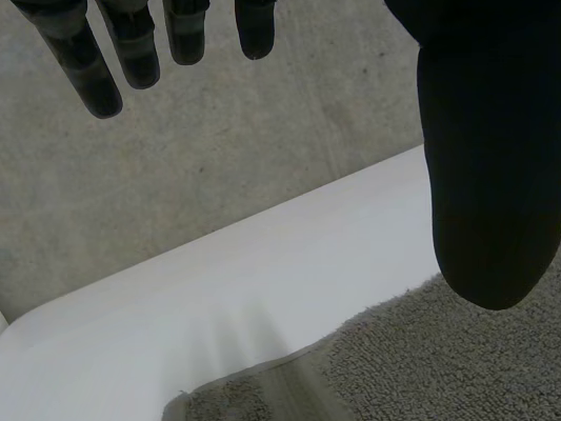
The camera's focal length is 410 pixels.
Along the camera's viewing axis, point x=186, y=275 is 20.1 inches out.
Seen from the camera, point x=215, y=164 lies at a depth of 25.6 inches.
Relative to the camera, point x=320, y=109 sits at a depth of 26.7 inches.
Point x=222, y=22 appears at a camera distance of 24.0 inches.
